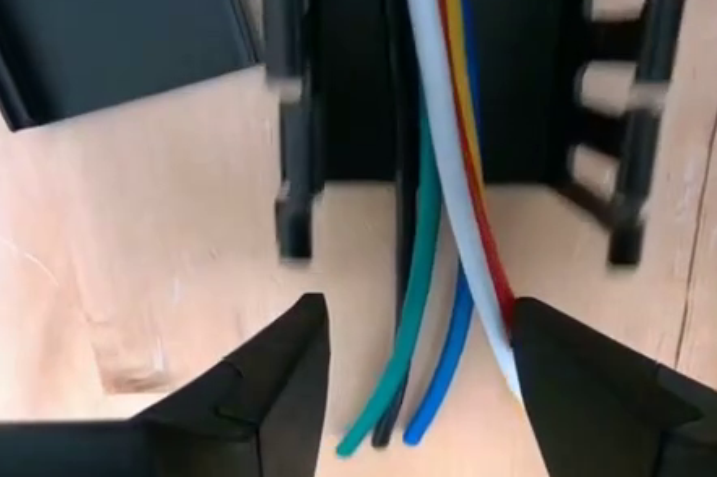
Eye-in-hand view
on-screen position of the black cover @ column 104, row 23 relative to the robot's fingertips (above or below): Above
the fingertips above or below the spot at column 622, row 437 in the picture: Above
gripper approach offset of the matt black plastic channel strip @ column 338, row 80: 10mm
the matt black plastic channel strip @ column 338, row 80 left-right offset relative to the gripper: 18mm left
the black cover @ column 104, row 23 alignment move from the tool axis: 66mm left and 60mm up
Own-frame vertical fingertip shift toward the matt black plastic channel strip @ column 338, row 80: Up
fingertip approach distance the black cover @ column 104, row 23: 17mm
